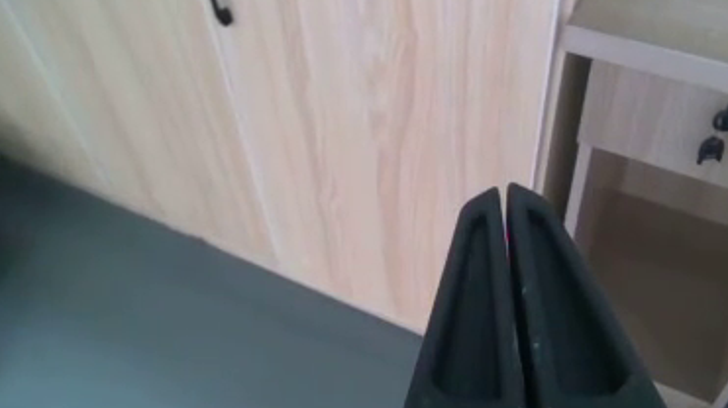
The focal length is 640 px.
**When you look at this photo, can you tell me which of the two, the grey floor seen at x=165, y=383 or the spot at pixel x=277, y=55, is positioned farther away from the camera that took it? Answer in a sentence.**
The grey floor seen at x=165, y=383 sits farther back.

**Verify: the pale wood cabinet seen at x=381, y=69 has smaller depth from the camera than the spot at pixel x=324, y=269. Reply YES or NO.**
YES

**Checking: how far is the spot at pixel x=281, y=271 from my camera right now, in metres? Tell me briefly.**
1.109 meters or so.

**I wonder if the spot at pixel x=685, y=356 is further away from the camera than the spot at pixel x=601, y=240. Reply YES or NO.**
NO

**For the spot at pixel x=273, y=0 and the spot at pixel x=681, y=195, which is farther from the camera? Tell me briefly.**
Probably the spot at pixel x=681, y=195.

